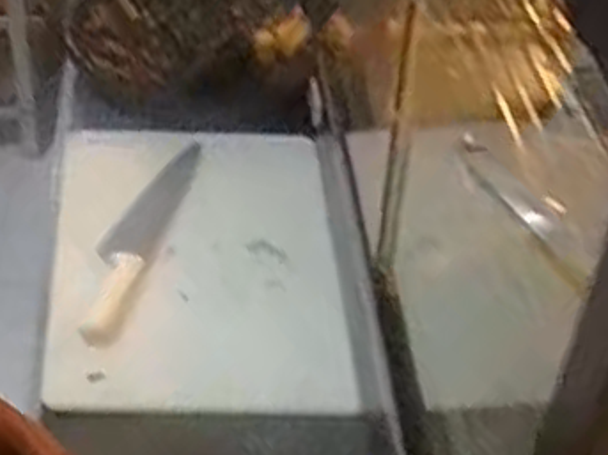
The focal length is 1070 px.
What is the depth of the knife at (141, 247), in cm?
113.7
